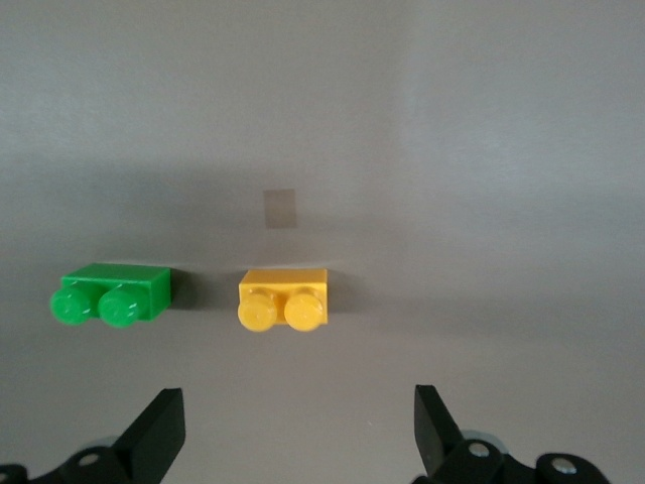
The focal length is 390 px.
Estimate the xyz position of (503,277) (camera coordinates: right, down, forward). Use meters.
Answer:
(0.145, 0.026, 0.317)

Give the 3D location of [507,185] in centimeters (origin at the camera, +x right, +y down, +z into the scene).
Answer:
(14.1, -4.8, 30.1)

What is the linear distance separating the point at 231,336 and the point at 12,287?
0.180m

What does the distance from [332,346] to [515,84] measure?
247 mm

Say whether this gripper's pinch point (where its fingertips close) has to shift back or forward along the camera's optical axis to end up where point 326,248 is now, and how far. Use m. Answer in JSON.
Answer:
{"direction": "forward", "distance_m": 0.146}

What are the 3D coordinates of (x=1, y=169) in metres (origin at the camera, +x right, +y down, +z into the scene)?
(-0.246, -0.058, 0.294)

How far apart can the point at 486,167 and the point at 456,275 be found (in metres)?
0.088

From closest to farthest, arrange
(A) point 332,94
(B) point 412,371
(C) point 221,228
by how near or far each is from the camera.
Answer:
(A) point 332,94 < (C) point 221,228 < (B) point 412,371

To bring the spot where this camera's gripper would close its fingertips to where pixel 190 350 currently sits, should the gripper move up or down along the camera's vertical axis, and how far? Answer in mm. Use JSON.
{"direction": "down", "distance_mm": 25}

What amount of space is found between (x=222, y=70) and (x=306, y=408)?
28.1 centimetres

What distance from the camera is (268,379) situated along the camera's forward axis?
333 mm

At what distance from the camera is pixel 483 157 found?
0.975 feet

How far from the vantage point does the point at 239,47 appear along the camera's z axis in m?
0.279

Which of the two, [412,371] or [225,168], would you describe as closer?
[225,168]

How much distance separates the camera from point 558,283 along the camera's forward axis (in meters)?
0.318

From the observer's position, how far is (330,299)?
1.048ft

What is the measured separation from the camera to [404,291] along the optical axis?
12.54 inches

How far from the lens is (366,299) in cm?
32.0

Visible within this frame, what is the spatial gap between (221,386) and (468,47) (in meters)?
0.331

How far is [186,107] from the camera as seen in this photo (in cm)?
28.7

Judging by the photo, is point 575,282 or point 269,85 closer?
point 269,85

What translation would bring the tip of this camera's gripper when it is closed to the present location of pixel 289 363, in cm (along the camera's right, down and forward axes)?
(-2.0, 3.7, 16.6)

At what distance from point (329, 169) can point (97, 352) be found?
9.66 inches

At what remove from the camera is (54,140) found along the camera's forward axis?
0.952 ft

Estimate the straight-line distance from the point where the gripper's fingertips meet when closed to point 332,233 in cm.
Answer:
16.2

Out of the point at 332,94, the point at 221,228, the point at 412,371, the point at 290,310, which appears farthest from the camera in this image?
the point at 412,371

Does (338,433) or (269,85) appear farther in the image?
(338,433)
